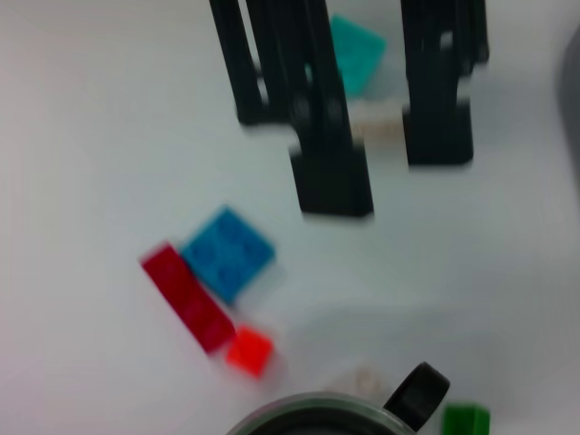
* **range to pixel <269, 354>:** 23.9 cm
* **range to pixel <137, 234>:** 26.6 cm
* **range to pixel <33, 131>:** 28.4 cm
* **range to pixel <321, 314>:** 25.4 cm
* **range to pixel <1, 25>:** 30.8 cm
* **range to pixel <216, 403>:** 23.8 cm
